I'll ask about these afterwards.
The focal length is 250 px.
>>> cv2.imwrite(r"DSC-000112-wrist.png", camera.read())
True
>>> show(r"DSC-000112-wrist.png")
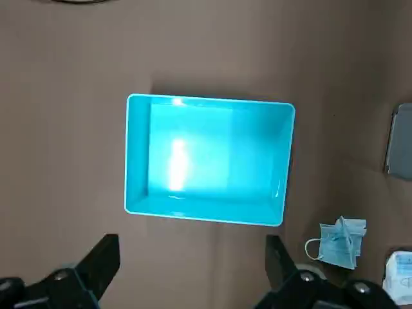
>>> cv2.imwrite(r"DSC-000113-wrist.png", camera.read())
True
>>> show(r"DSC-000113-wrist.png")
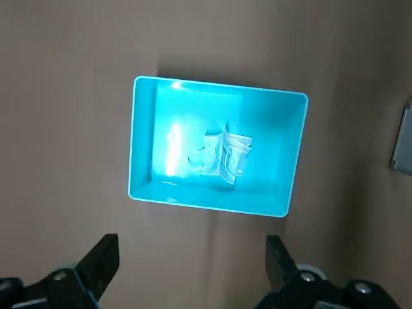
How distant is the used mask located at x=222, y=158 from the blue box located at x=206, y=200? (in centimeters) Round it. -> 11
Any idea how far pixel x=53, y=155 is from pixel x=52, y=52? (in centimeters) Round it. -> 24
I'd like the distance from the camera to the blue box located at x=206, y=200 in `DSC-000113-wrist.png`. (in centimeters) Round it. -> 53
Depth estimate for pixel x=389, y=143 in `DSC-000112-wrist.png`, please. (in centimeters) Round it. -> 56
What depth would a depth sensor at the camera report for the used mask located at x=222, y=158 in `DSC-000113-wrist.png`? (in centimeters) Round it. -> 57
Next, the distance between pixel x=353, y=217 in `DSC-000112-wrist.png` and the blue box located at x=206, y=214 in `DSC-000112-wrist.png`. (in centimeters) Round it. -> 35
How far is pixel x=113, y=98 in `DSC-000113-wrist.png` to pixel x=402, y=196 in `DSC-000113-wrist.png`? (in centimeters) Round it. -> 70
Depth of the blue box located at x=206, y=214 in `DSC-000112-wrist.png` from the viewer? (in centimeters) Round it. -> 53
